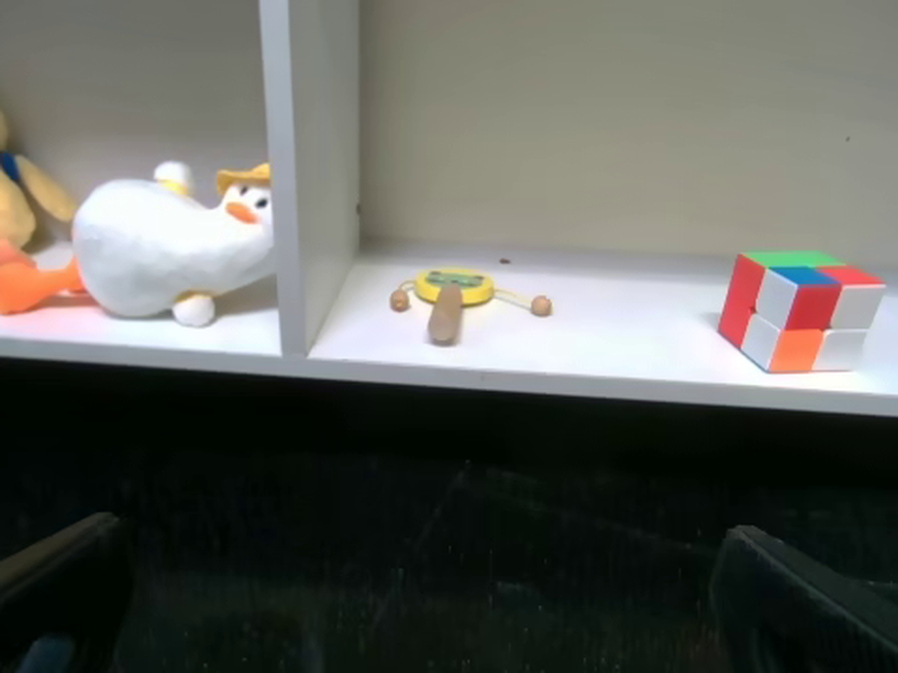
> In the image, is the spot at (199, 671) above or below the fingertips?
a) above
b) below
b)
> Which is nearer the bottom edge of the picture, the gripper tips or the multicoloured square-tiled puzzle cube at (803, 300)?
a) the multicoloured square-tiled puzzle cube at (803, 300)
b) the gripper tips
b)
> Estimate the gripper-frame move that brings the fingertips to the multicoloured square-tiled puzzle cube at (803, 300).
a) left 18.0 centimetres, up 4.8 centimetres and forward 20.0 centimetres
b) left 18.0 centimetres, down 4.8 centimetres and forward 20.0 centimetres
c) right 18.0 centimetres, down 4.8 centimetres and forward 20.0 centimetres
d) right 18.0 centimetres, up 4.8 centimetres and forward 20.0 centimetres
c)
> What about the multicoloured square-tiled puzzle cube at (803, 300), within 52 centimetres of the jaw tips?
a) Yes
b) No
a)
